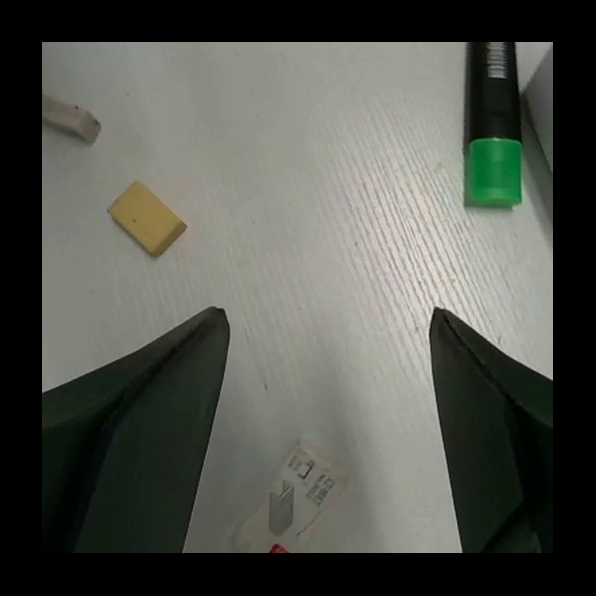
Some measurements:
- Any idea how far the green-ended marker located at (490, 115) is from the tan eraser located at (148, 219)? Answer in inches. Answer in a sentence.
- I'd say 7 inches.
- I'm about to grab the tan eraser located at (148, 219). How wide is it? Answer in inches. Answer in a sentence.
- I'd put it at 1 inch.
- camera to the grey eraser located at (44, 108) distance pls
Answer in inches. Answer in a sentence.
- I'd say 10 inches.
